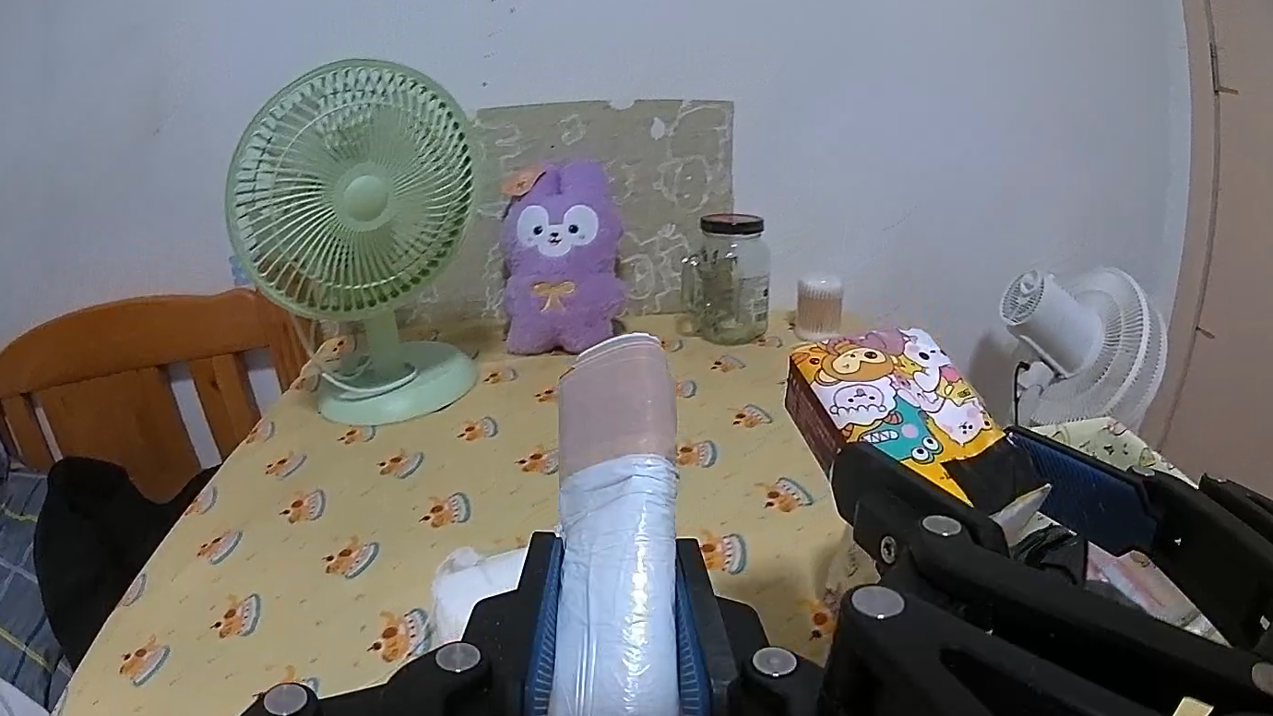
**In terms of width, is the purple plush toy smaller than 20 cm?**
Yes

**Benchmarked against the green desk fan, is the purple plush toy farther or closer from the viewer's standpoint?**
farther

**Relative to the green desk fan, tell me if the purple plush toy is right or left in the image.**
right

